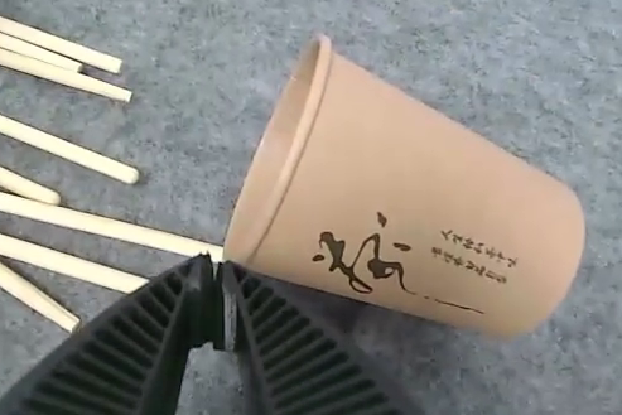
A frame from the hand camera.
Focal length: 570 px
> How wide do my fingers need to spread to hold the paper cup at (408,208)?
About 0.048 m.
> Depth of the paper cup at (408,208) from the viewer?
About 0.127 m.
